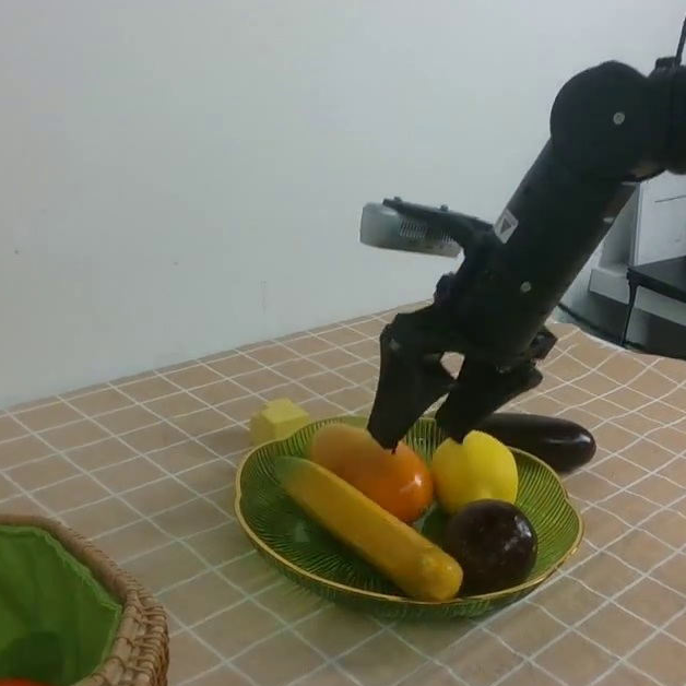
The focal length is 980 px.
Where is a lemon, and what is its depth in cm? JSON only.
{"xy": [472, 463], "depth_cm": 71.1}
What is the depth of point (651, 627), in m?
0.671
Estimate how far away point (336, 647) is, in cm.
61.5
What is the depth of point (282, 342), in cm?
106.7
